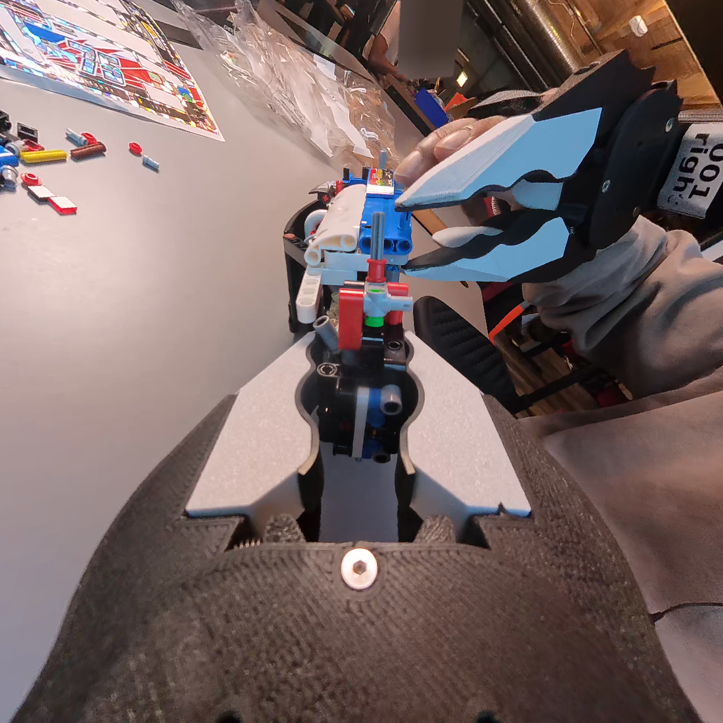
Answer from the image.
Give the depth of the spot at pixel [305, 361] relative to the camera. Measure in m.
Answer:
around 0.108 m
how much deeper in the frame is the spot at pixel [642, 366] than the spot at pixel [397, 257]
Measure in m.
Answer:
around 0.185 m
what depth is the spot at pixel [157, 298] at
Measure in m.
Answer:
around 0.174 m
